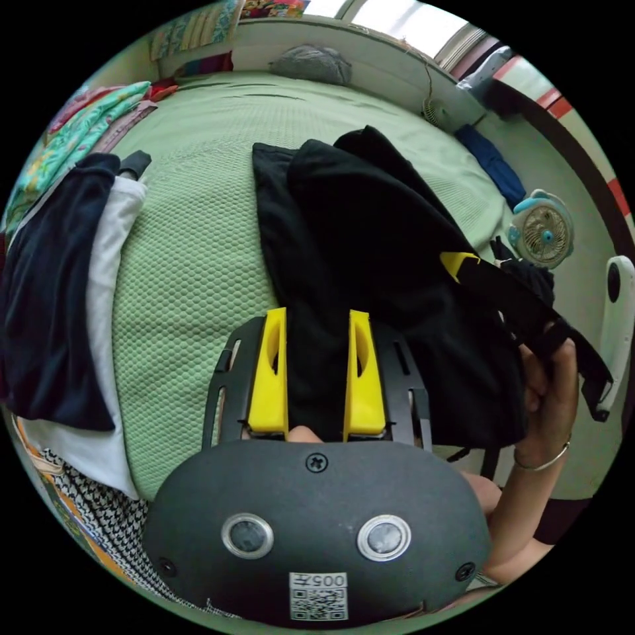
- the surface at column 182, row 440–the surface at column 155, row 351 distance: 10 centimeters
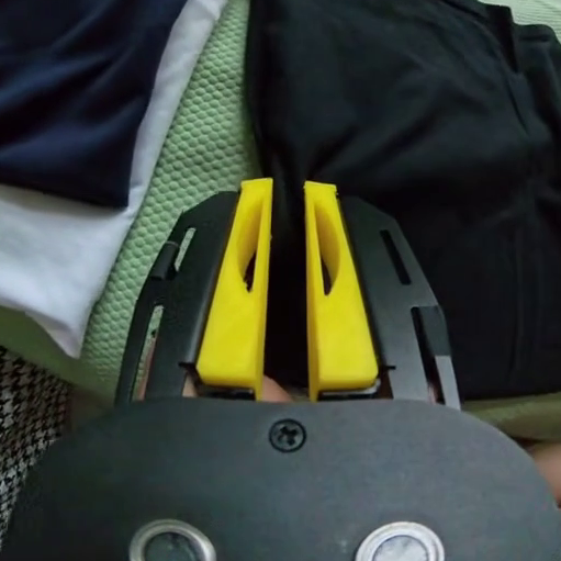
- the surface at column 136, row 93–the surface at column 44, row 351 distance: 22 centimeters
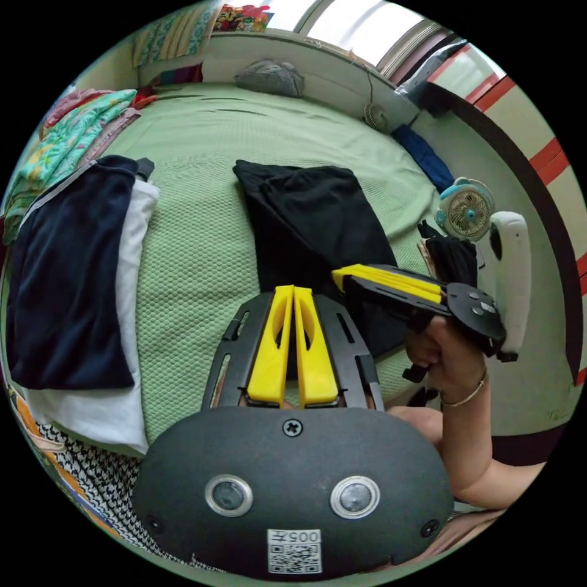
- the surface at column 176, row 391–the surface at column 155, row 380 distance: 3 centimeters
